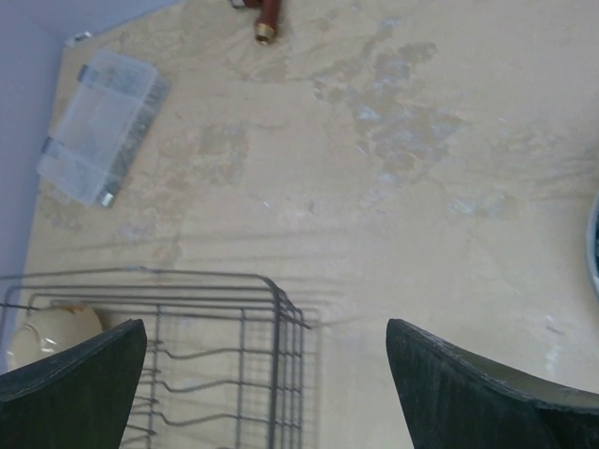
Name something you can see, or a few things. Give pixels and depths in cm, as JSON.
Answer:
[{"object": "small white bowl", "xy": [54, 331], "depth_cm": 42.9}]

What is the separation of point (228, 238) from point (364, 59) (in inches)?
9.44

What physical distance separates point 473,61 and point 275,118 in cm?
20.4

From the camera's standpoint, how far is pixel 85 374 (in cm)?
9.1

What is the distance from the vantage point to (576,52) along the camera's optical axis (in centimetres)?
35.2

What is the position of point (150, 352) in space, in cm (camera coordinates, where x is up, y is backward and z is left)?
(-15.0, -46.2, 17.6)

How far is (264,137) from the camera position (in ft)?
1.517

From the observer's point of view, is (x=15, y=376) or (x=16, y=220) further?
(x=16, y=220)

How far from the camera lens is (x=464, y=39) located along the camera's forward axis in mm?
392

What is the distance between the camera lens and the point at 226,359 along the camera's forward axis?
1.373 feet

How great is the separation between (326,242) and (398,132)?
5.00 inches

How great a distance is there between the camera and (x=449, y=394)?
98 mm

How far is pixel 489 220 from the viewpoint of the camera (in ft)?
1.144

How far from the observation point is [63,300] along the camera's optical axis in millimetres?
542

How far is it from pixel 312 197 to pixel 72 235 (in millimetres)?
374

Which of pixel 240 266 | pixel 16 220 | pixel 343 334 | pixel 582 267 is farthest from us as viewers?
pixel 16 220

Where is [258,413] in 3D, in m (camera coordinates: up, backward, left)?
(-0.185, -0.391, 0.040)

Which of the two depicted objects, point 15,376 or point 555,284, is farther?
point 555,284
